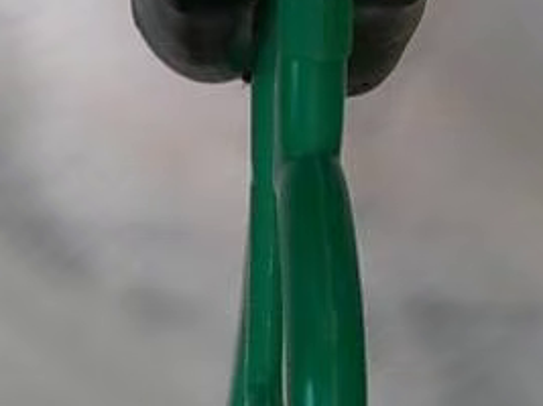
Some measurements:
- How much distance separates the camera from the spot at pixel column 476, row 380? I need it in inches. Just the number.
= 27.4
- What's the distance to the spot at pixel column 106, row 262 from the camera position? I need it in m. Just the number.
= 0.597
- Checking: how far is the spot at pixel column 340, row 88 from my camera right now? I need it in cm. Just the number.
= 6.4
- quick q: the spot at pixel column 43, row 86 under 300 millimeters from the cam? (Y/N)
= N
